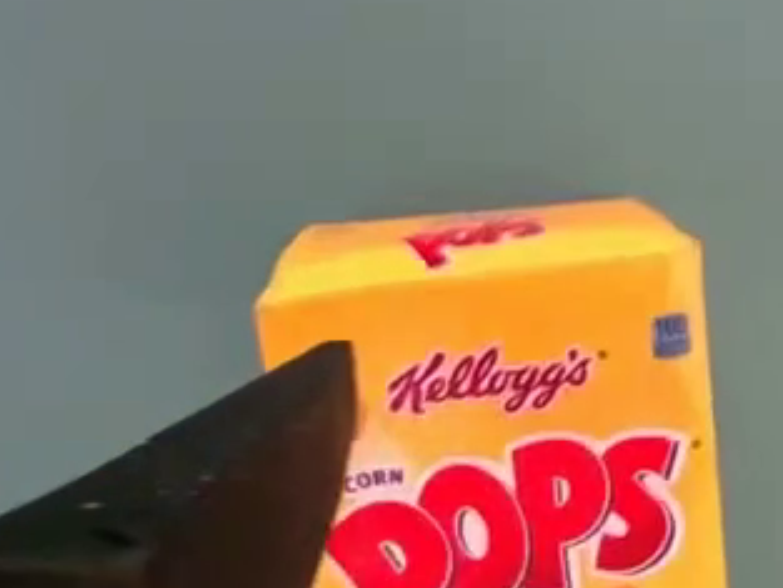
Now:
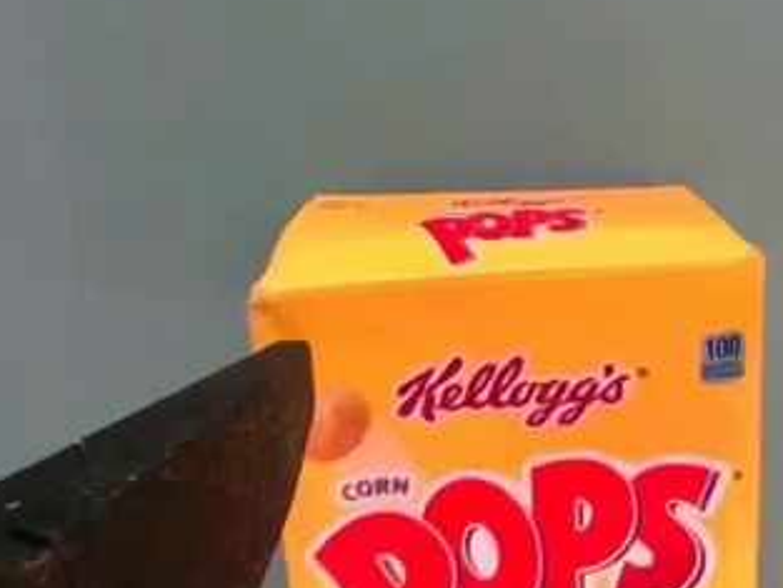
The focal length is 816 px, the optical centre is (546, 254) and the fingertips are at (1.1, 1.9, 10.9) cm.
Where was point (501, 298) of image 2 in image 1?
[474, 297]
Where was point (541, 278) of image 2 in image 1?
[508, 277]
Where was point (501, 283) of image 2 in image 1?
[474, 284]
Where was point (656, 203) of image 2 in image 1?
[606, 209]
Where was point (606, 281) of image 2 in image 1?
[565, 276]
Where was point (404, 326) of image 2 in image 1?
[391, 327]
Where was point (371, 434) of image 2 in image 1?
[368, 428]
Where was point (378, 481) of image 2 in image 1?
[376, 473]
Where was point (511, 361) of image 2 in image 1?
[487, 353]
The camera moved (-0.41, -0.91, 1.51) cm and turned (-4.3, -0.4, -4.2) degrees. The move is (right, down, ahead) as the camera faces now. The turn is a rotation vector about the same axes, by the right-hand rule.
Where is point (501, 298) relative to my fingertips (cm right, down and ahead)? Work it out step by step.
Match in image 1: (474, 297)
Lens distortion: small
Corrected for the turn = (474, 297) rotated by (4.3, 0.4, 4.2) degrees = (479, 231)
Disparity in y = 231 − 298 = -67 px
Pixels from centre = 231 − 254 = -23 px
Depth = (focal length × move down − pixels from centre × move ahead) ÷ disparity = (816 × (-0.91) − (-23) × 1.51) ÷ (-67) = (-742.56 − (-34.73)) ÷ (-67) = -707.83 ÷ (-67) = 10.6 cm
Right of the camera = (x − centre x) × depth ÷ focal length = (501 − 546) × 10.6 ÷ 816 = -0.6 cm
Down from the camera = (y − centre y) × depth ÷ focal length = (298 − 254) × 10.6 ÷ 816 = 0.6 cm
Offset = (right, down, depth) − fingertips = (-0.6, 0.6, 10.6) − (1.1, 1.9, 10.9) = (-1.7, -1.3, -0.3) cm
Between the fingers? maybe
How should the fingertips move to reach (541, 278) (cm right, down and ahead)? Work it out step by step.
Match in image 1: (508, 277)
Lens distortion: small
Corrected for the turn = (508, 277) rotated by (4.3, 0.4, 4.2) degrees = (514, 213)
Disparity in y = 213 − 278 = -65 px
Pixels from centre = 213 − 254 = -41 px
Depth = (focal length × move down − pixels from centre × move ahead) ÷ disparity = (816 × (-0.91) − (-41) × 1.51) ÷ (-65) = (-742.56 − (-61.91)) ÷ (-65) = -680.65 ÷ (-65) = 10.5 cm
Right of the camera = (x − centre x) × depth ÷ focal length = (541 − 546) × 10.5 ÷ 816 = -0.1 cm
Down from the camera = (y − centre y) × depth ÷ focal length = (278 − 254) × 10.5 ÷ 816 = 0.3 cm
Offset = (right, down, depth) − fingertips = (-0.1, 0.3, 10.5) − (1.1, 1.9, 10.9) = (-1.2, -1.6, -0.4) cm
Between the fingers? maybe
